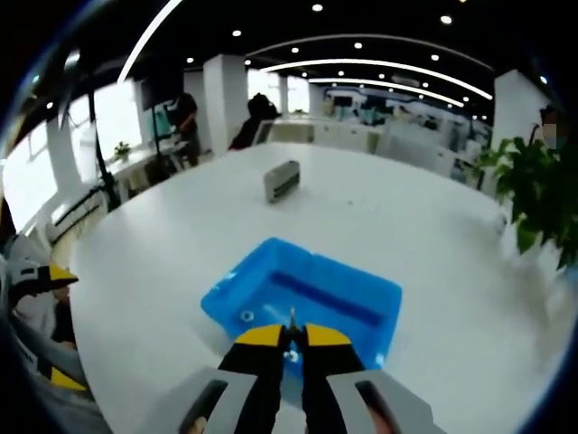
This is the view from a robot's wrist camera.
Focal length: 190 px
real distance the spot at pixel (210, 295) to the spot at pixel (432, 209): 52.1cm.
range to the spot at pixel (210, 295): 17.0cm.
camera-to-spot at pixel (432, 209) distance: 40.5cm.
